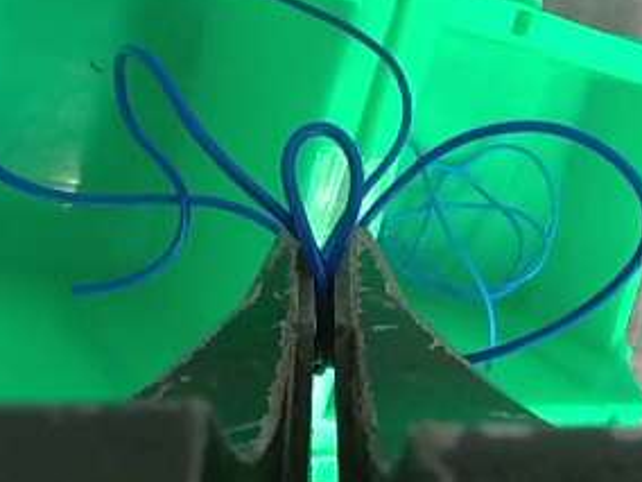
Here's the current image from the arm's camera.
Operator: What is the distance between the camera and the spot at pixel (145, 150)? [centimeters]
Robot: 25
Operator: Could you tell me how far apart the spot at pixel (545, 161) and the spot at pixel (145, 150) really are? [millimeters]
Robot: 158
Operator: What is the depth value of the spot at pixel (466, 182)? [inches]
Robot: 13
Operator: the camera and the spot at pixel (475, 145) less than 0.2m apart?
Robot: no
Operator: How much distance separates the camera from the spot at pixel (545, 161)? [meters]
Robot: 0.34
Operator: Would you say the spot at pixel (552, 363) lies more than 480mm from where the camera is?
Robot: no
